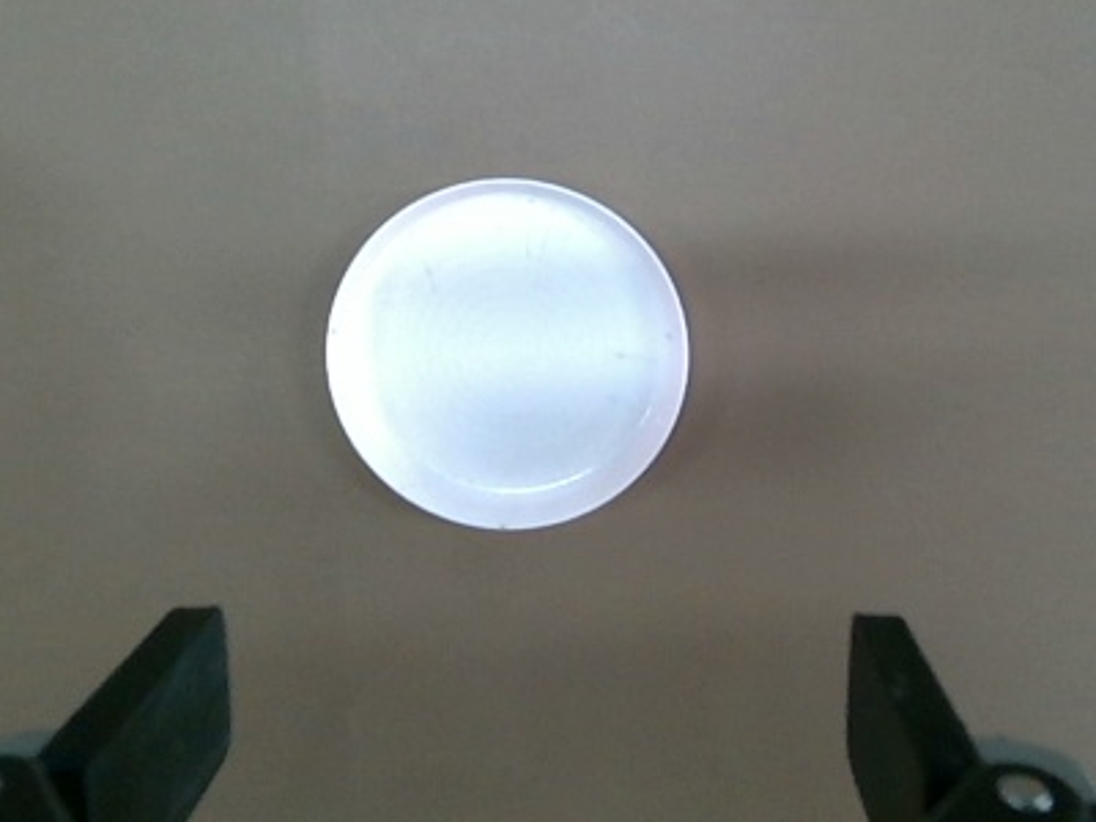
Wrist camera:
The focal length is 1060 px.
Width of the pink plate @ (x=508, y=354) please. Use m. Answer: 0.19 m
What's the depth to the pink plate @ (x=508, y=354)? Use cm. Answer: 56 cm
